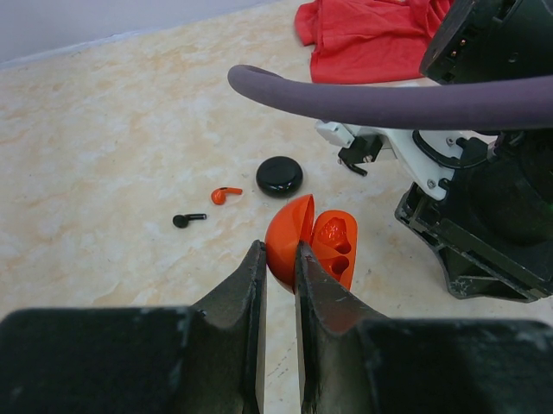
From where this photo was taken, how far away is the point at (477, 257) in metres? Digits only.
0.205

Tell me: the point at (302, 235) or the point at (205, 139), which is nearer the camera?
point at (302, 235)

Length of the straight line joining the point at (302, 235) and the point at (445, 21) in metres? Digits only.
0.108

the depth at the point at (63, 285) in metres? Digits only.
0.316

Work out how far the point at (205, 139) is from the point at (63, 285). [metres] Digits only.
0.215

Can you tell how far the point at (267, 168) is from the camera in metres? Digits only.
0.353

